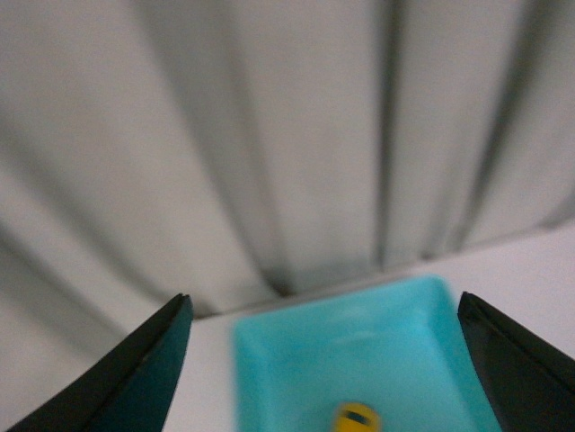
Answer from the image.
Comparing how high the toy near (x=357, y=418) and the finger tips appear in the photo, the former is lower.
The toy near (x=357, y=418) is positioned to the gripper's right.
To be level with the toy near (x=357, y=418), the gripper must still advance 6.0 inches.
